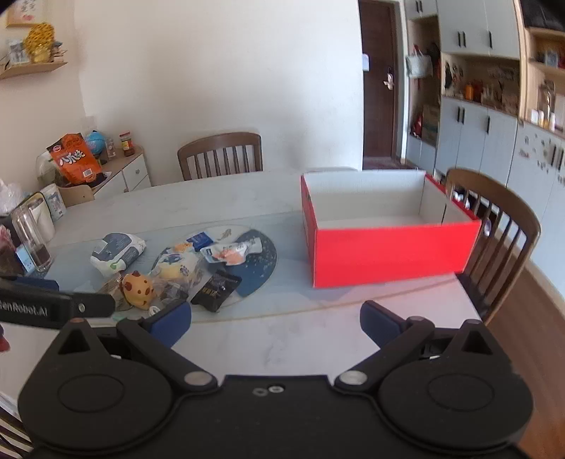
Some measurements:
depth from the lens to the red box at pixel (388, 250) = 35.5 cm.
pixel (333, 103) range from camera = 130.7 cm.
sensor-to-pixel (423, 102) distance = 243.9 cm.
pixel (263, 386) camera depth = 5.3 cm.
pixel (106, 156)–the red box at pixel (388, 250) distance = 158.4 cm.
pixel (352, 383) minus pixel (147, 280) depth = -32.5 cm.
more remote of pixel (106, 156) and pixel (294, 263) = Pixel (106, 156).
